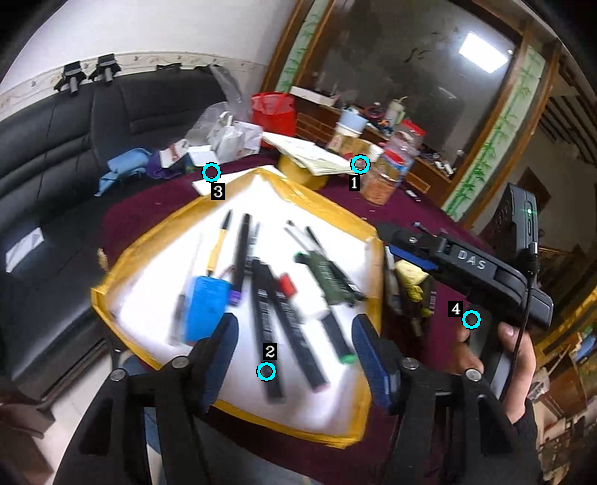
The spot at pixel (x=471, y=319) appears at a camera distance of 14 cm.
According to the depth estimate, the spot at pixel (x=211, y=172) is 37 cm from the camera.
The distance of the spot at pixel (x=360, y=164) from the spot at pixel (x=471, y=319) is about 48 cm.
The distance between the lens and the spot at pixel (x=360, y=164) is 53 cm.
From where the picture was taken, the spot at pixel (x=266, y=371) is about 17 cm away.
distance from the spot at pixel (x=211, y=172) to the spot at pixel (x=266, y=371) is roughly 34 cm
